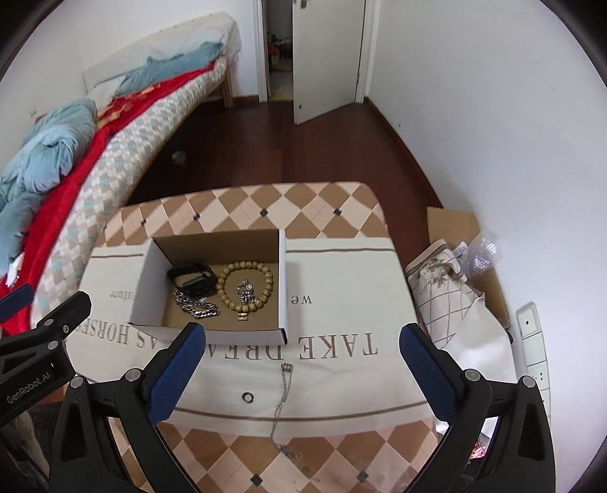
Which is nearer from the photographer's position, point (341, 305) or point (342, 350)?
point (342, 350)

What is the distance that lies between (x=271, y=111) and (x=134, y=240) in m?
1.687

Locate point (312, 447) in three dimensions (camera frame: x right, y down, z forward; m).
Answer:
(0.011, 0.212, 0.198)

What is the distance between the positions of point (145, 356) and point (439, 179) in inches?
47.68

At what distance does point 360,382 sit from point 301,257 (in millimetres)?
186

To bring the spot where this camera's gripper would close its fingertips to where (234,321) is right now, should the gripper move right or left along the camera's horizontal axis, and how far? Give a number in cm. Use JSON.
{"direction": "left", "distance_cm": 8.6}

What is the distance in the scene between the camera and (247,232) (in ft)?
0.900

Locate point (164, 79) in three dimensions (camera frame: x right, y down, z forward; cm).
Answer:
(-92.6, -120.7, 102.4)

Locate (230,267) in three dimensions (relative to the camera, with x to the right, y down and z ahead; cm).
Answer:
(-9.9, 1.3, 31.4)

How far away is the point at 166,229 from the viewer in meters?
0.361

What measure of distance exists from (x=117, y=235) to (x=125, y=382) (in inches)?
17.23

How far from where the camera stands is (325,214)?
14.84 inches

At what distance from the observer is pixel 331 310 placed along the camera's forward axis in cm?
29.0

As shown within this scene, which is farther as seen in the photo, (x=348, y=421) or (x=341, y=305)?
(x=341, y=305)

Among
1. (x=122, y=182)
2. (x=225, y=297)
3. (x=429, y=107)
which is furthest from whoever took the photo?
(x=429, y=107)

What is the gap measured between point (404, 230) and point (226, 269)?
2.811 ft

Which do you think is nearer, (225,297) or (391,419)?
(391,419)

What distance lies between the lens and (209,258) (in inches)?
12.10

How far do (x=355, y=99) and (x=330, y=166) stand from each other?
3.797 feet

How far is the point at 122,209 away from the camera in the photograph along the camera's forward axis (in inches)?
15.44

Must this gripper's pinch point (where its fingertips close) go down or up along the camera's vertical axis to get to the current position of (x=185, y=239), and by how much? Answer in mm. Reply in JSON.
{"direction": "up", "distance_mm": 61}

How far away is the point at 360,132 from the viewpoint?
141.8cm

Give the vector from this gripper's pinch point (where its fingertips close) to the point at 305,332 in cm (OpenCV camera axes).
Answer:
(0.3, 5.4, 14.6)

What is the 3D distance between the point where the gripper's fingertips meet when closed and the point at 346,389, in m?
0.165

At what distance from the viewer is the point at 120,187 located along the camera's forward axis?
19.01 inches

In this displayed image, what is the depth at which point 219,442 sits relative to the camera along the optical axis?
0.195m

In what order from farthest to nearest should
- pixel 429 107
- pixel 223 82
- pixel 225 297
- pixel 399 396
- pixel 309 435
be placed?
pixel 223 82
pixel 429 107
pixel 225 297
pixel 399 396
pixel 309 435
